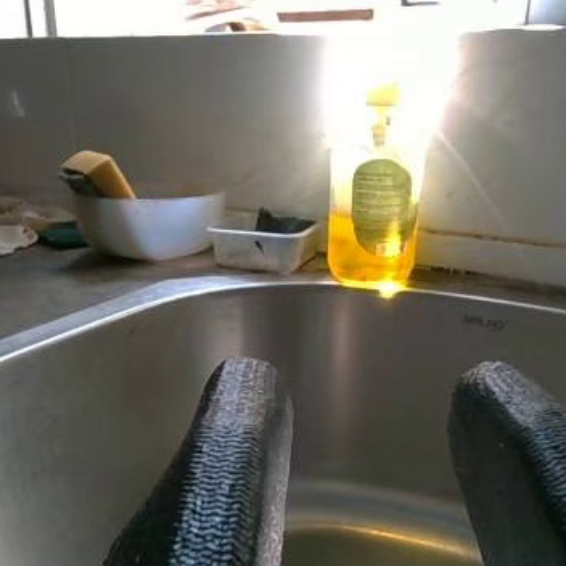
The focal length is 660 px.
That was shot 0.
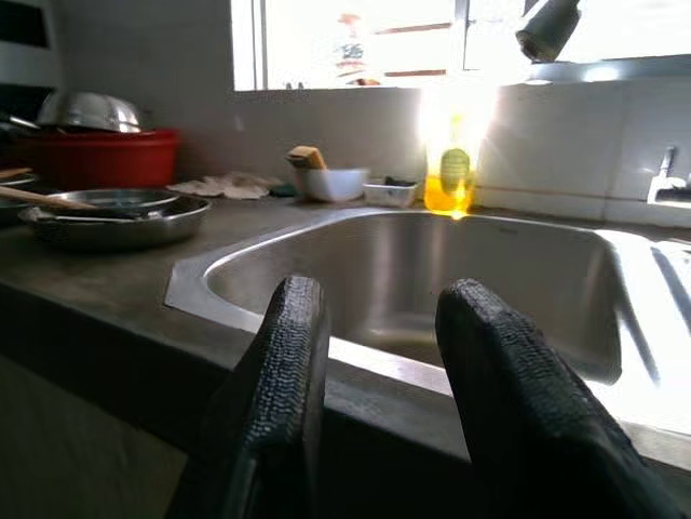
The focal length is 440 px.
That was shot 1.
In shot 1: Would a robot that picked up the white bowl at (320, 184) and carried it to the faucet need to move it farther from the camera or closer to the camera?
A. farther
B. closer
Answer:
B
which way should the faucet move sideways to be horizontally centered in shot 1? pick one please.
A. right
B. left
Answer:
B
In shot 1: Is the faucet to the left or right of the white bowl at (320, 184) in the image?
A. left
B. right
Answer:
B
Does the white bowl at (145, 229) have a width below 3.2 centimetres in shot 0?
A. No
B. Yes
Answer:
A
